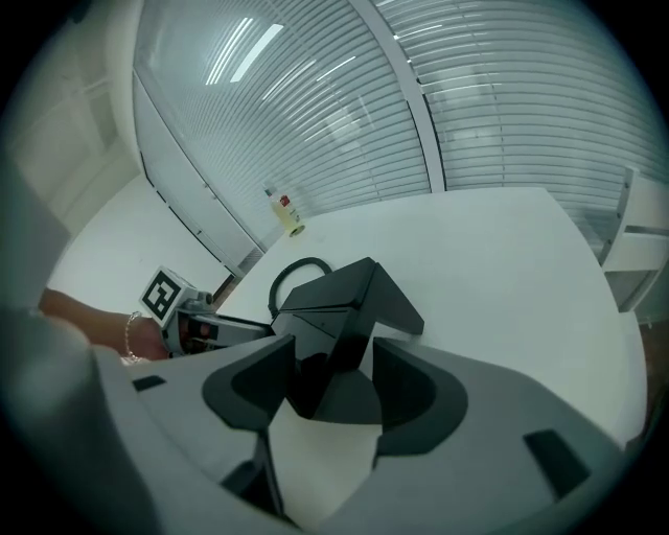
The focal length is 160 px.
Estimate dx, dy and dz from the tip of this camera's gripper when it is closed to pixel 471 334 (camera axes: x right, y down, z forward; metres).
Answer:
(0.150, 0.022, 0.020)

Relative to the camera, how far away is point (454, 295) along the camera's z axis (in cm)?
16.5

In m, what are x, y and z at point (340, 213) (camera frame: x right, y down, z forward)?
(0.016, -0.158, 0.484)

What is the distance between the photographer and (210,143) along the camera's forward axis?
20.52 inches

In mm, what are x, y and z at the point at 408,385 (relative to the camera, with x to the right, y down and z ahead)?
(32, 53, 55)

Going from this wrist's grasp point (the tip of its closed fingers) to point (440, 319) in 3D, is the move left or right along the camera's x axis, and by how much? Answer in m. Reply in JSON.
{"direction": "right", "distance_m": 0.128}

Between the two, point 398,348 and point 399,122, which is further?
point 399,122

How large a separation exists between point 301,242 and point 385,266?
0.289 metres

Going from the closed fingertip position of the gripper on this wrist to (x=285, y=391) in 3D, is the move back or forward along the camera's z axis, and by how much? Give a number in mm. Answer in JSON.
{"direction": "back", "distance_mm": 27}

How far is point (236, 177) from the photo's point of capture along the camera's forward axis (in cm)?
64.0

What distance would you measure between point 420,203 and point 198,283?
3.215 meters

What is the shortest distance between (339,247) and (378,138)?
0.295m

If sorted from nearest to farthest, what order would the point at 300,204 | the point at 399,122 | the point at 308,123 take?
the point at 399,122
the point at 308,123
the point at 300,204

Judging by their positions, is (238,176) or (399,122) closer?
(399,122)

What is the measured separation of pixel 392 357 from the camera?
6.8 centimetres

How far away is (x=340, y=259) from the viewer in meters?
0.320

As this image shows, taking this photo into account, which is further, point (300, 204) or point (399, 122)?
point (300, 204)

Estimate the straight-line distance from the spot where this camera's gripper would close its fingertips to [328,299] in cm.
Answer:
2.9

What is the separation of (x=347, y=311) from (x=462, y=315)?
0.479ft

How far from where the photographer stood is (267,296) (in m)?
0.351

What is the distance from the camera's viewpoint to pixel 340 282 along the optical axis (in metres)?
0.124

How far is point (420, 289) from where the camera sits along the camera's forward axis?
19.4 centimetres

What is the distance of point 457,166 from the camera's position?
282mm

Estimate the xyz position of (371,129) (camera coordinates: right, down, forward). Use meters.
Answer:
(0.090, -0.334, 0.316)

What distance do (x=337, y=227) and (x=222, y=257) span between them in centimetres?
247.3

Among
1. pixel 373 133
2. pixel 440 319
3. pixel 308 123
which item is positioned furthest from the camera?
pixel 308 123

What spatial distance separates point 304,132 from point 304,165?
11.1cm
